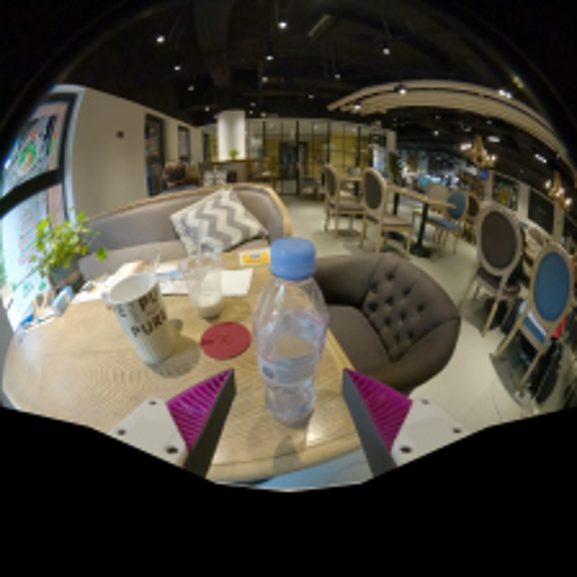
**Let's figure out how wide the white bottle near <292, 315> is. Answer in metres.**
Around 0.055 metres, I'd say.

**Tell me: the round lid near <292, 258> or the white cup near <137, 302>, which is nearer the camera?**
The round lid is nearer.

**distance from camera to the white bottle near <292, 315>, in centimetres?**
The camera is 16.4 centimetres from the white bottle near <292, 315>.

